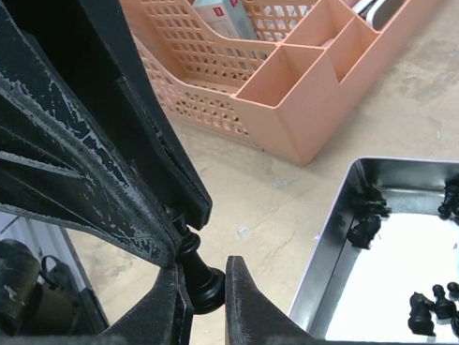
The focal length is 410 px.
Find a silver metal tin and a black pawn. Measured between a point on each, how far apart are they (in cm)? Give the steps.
Silver metal tin: pixel (360, 283), depth ≈ 34.1 cm
Black pawn: pixel (445, 308), depth ≈ 29.0 cm
Difference in the image plane ≈ 4.5 cm
Depth difference = 34.1 - 29.0 = 5.1 cm
Total distance = sqrt(difference in the image plane^2 + depth difference^2) = sqrt(4.5^2 + 5.1^2) = 6.8 cm
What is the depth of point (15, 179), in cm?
13.0
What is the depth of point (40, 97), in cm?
9.7
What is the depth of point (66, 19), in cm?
11.0
